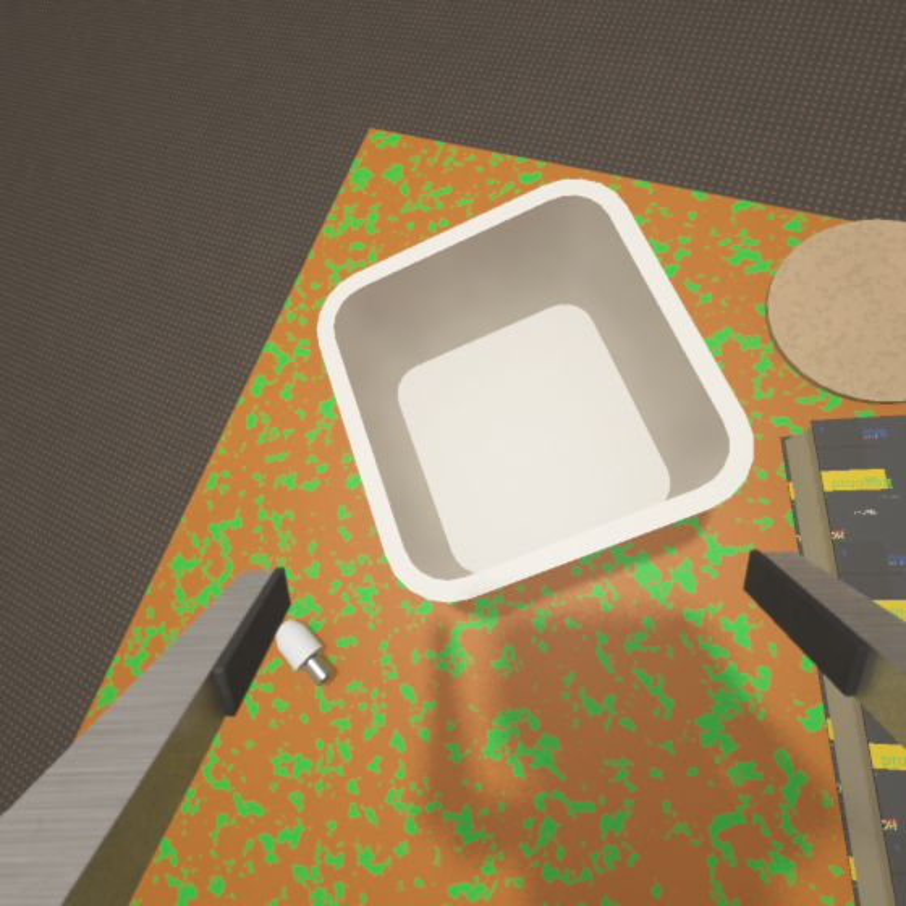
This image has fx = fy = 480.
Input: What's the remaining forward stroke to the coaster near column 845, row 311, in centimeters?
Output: Looks like 17 centimeters.
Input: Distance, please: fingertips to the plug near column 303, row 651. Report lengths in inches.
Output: Around 7 inches to the plug near column 303, row 651.
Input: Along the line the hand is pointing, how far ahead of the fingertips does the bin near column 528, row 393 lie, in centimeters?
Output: Around 18 centimeters to go.
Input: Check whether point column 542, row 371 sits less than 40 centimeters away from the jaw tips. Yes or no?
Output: yes
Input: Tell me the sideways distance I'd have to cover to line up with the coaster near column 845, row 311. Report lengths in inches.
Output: 7 inches to the right, more or less.
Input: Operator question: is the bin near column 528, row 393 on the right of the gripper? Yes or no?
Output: yes
